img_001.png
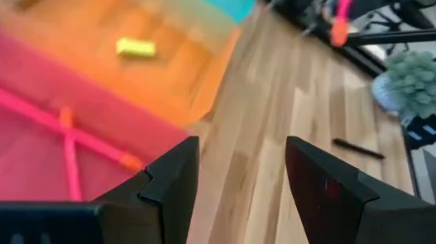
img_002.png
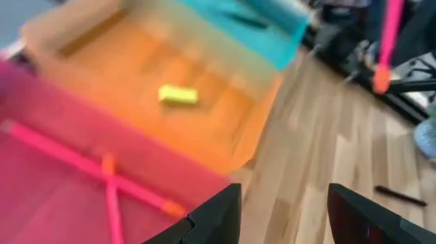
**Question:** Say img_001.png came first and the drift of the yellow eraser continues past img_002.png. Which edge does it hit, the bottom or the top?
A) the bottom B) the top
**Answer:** A

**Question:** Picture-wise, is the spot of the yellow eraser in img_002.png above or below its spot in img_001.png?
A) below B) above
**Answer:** A

